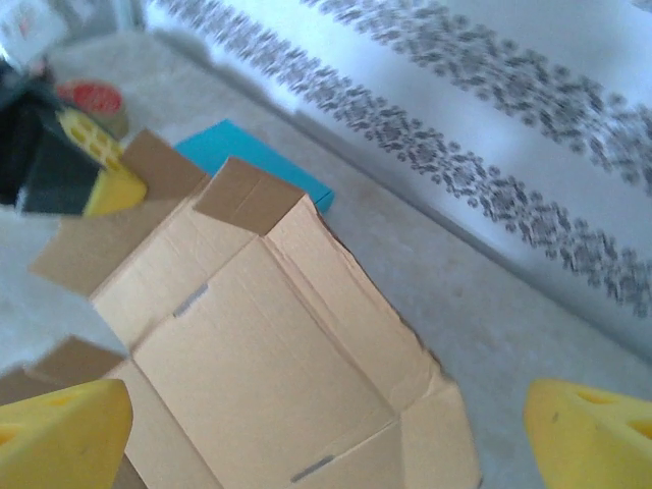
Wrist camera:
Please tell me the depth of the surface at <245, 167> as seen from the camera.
219 mm

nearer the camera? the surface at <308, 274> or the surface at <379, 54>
the surface at <308, 274>

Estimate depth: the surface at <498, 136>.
477 mm

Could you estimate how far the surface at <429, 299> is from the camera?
487 mm

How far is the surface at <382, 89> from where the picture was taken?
540 mm

